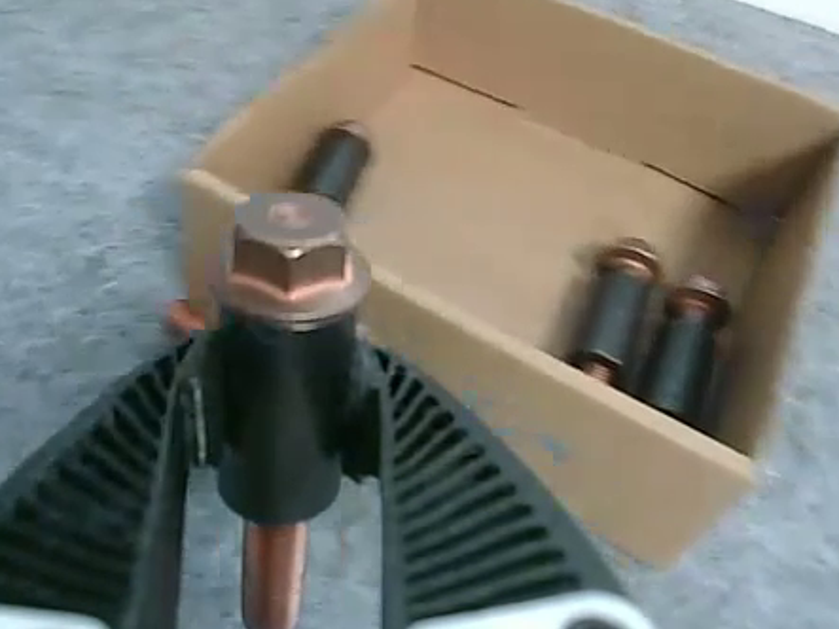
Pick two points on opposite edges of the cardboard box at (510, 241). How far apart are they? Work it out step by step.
Physical size ≈ 15.6 cm
Edges: (224, 127), (786, 352)
Size in the image = √((786 - 224)² + (352 - 127)²) = 605 px
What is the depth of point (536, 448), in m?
0.21
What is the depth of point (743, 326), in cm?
26.2
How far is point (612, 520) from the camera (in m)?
0.21
